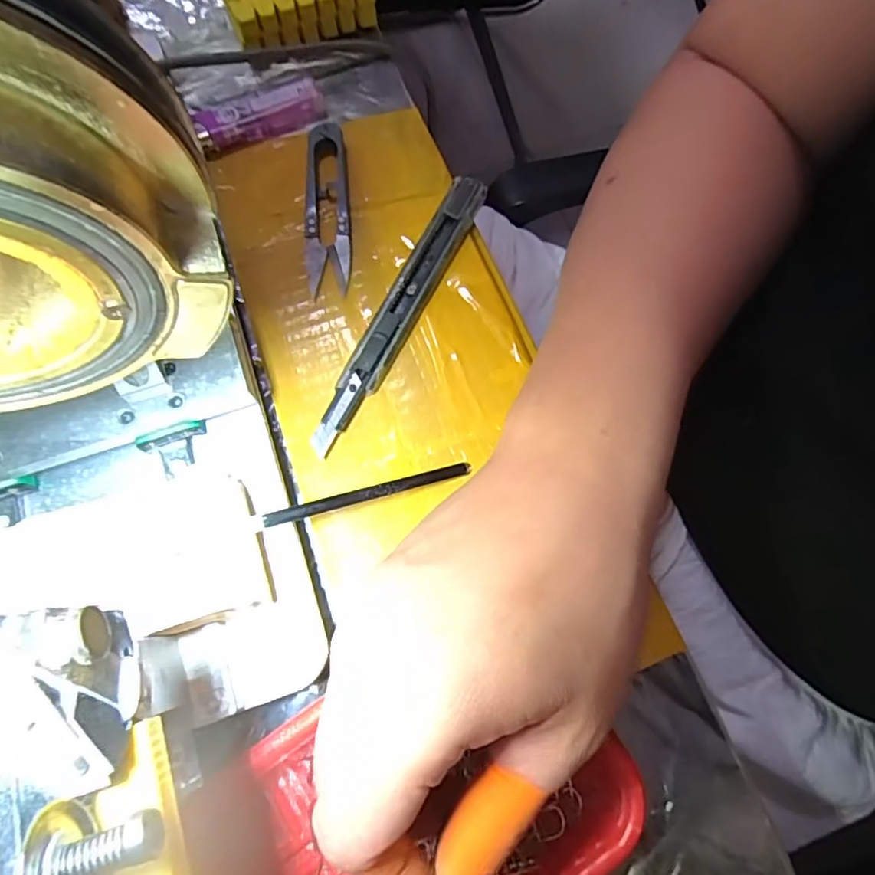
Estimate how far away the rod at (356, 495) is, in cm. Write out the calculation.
Edges: (262, 522), (470, 468)
Real size across the line of sight ~ 9.1 cm
Size in pixels = sqrt((470 - 262)**2 + (522 - 468)**2) = 215 px
Focal length ~ 580 px
Depth = focal length * real size / size in pixels = 580 * 9.1 / 215 = 24.5 cm
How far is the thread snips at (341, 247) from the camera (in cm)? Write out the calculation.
Edges: (317, 124), (317, 295)
Real size across the line of sight ~ 9.1 cm
Size in pixels = 295 - 124 = 171 px
Depth = focal length * real size / size in pixels = 580 * 9.1 / 171 = 30.9 cm
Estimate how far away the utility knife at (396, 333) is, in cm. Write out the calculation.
Edges: (476, 181), (316, 454)
Real size across the line of sight ~ 15.5 cm
Size in pixels = sqrt((476 - 316)**2 + (454 - 181)**2) = 316 px
Depth = focal length * real size / size in pixels = 580 * 15.5 / 316 = 28.4 cm
